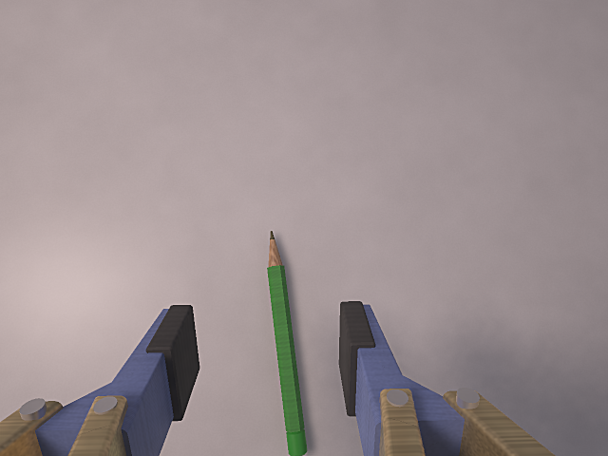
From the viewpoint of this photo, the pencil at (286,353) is 21 centimeters away.
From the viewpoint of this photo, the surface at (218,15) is 26 centimeters away.
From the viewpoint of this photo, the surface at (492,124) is 25 centimeters away.
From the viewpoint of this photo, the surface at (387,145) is 25 centimeters away.
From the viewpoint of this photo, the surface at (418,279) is 23 centimeters away.
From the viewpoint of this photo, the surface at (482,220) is 24 centimeters away.
